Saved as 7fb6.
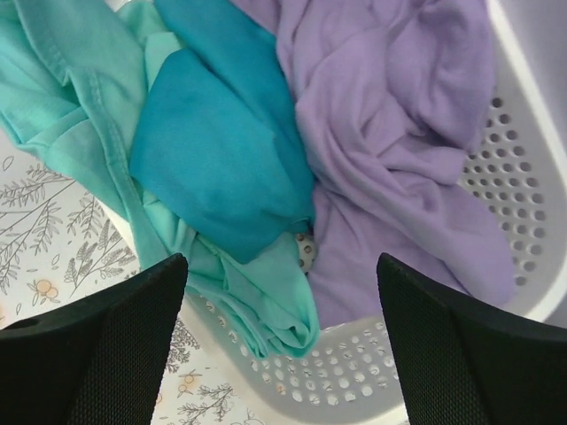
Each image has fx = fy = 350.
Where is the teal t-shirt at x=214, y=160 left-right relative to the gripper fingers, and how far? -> 3.5 cm left
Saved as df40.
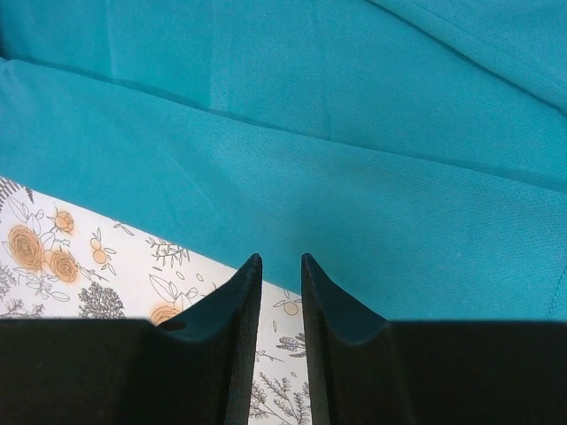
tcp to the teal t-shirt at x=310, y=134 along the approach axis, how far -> around 6.8 cm
